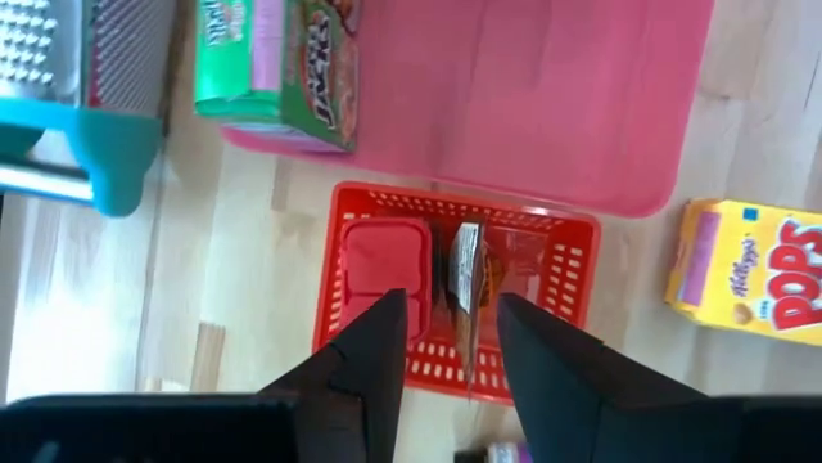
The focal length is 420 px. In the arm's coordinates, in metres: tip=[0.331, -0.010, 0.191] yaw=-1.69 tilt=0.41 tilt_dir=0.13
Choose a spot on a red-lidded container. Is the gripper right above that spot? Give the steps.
Red-lidded container: at (387, 245)
Spot straight below the gripper: (458, 275)
Gap right in the image: about -0.036 m
Gap up in the image: about 0.019 m
Image right, in the arm's axes = (cos(yaw), sin(yaw)) = (cos(-1.69), sin(-1.69)) = (-0.119, -0.993)
Image up, in the arm's axes = (-sin(yaw), cos(yaw)) = (0.993, -0.119)
Move = gap right * image right + gap up * image up = -0.036 * (-0.119, -0.993) + 0.019 * (0.993, -0.119) = (0.023, 0.033) m
Goal = tip + move = (0.331, -0.010) + (0.023, 0.033) = (0.354, 0.023) m
Length of the move = sqrt(0.023^2 + 0.033^2) = 0.040 m
Lined up (within 0.02 m)? 0.040 >= 0.02, so no
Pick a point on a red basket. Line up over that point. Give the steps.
Red basket: at (543, 239)
Spot straight below the gripper: (458, 275)
Gap right in the image: about 0.058 m
Gap up in the image: about 0.024 m
Image right, in the arm's axes = (cos(yaw), sin(yaw)) = (cos(-1.69), sin(-1.69)) = (-0.119, -0.993)
Image up, in the arm's axes = (-sin(yaw), cos(yaw)) = (0.993, -0.119)
Move = gap right * image right + gap up * image up = 0.058 * (-0.119, -0.993) + 0.024 * (0.993, -0.119) = (0.017, -0.060) m
Goal = tip + move = (0.331, -0.010) + (0.017, -0.060) = (0.348, -0.070) m
Length of the move = sqrt(0.017^2 + (-0.060)^2) = 0.062 m
Lined up before the move (within 0.02 m)? 0.062 >= 0.02, so no
